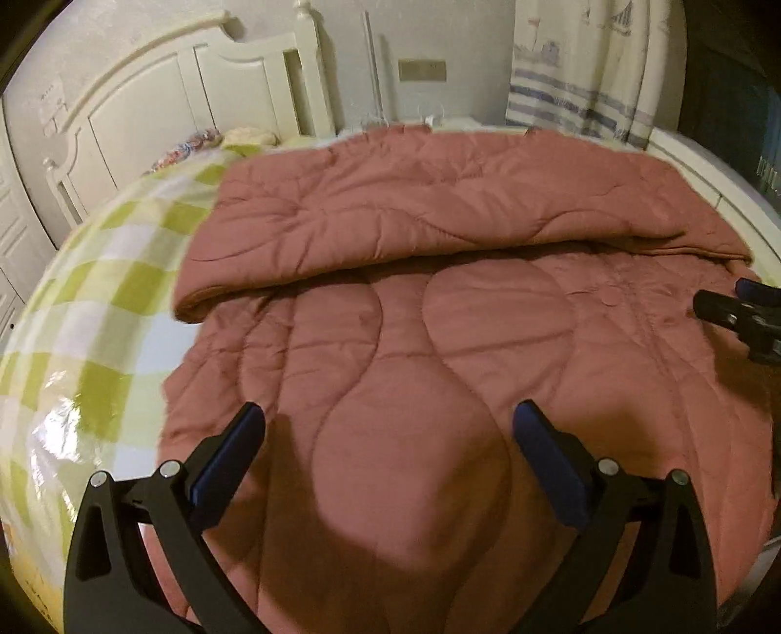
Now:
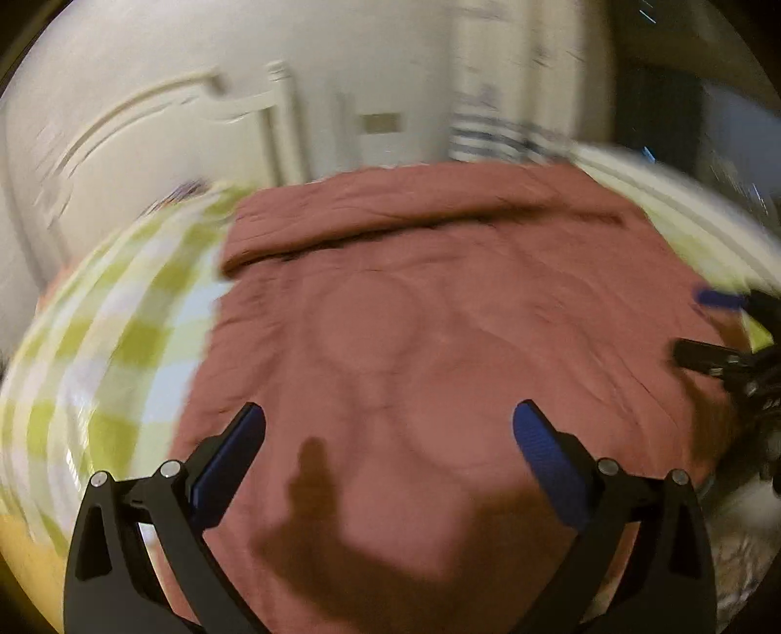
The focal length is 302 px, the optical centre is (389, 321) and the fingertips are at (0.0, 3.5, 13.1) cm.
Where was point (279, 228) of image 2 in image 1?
[262, 243]
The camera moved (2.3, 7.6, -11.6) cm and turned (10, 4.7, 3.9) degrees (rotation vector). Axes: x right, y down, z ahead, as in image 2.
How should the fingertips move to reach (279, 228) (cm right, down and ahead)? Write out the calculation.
In image 1: (262, 243)
Lens distortion: small
Corrected for the turn = (262, 243) rotated by (-10, -4.7, -3.9) degrees = (232, 305)
Disparity in y = 305 - 228 = 77 px
Pixels from centre = 305 - 321 = -16 px
Depth = (focal length * move down - pixels from centre * move ahead) / disparity = (302 * 7.6 - (-16) * (-11.6)) / 77 = (2295.2 - 185.6) / 77 = 2109.6 / 77 = 27.4 cm
Right of the camera ~ -10.8 cm
Down from the camera ~ -9.1 cm
Offset = (right, down, depth) - fingertips = (-10.8, -9.1, 27.4) - (0.0, 3.5, 13.1) = (-10.8, -12.6, 14.3) cm
Between the fingers? no
